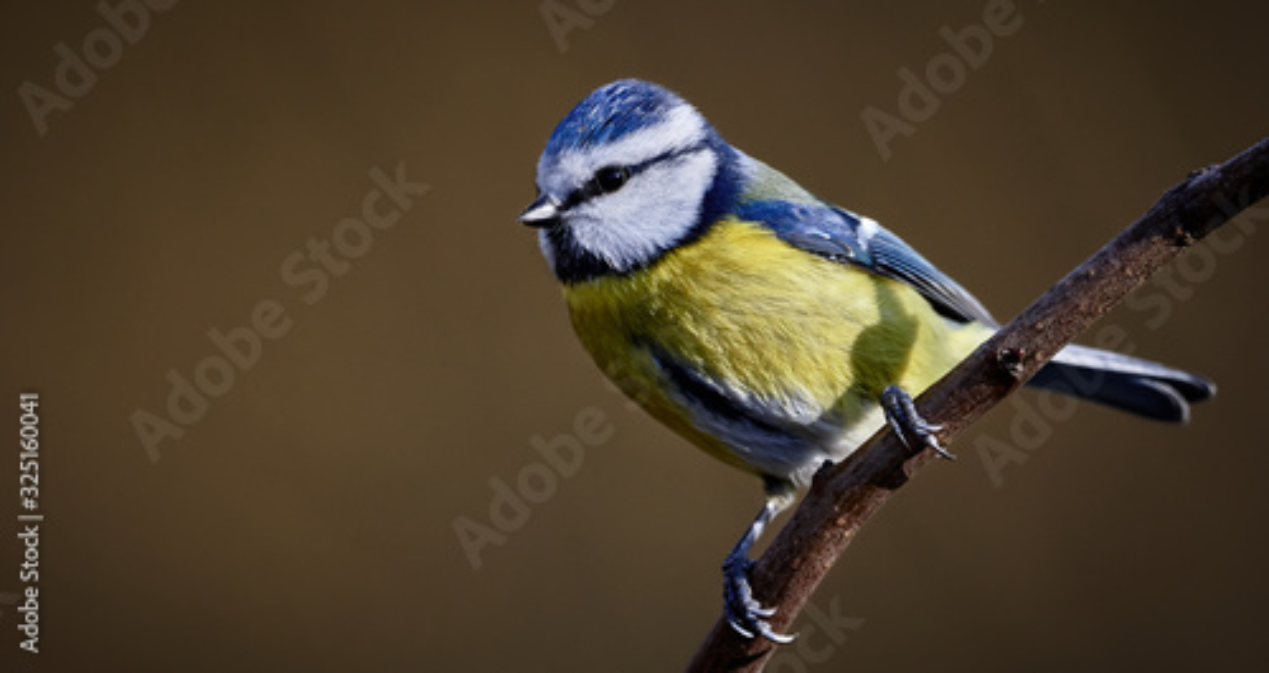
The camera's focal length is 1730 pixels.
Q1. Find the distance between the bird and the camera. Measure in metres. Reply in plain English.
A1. Seen from the camera, the bird lies at a depth of 0.254 meters.

